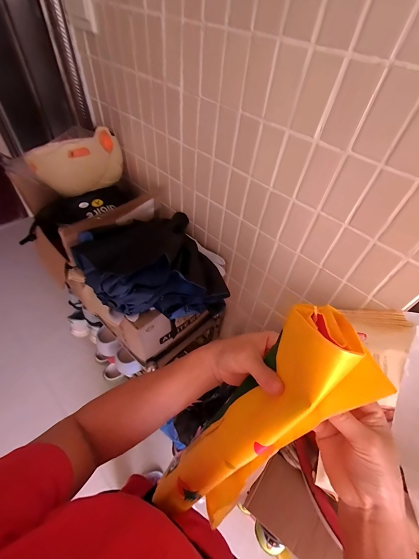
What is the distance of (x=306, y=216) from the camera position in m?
0.452

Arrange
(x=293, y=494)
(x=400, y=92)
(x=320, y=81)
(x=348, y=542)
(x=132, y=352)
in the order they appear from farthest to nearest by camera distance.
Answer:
1. (x=132, y=352)
2. (x=293, y=494)
3. (x=320, y=81)
4. (x=400, y=92)
5. (x=348, y=542)

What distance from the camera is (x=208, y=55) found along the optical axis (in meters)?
0.428

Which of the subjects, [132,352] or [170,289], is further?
[132,352]

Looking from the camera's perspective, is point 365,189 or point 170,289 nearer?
point 365,189

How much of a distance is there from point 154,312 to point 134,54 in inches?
21.70

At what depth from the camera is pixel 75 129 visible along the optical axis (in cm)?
76.4

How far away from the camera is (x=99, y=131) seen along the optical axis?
0.607 meters

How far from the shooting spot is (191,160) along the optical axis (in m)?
0.575

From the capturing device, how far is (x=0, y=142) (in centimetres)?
147.9

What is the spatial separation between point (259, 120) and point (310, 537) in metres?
0.681

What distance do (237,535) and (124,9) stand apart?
63.03 inches

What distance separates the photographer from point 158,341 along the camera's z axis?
2.156 feet

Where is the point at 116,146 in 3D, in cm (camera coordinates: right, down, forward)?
(-24.9, -35.7, 67.8)

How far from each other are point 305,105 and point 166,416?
474mm

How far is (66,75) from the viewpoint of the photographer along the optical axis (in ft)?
2.322

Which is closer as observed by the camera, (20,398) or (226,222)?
(226,222)

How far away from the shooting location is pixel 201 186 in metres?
0.596

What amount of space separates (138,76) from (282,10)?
0.344 metres

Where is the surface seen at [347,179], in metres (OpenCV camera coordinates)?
(0.205, -0.148, 0.377)

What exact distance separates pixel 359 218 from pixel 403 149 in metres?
0.104

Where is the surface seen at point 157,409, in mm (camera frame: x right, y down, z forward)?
(-68, 169, 331)

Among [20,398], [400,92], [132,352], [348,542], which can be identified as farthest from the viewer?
[20,398]
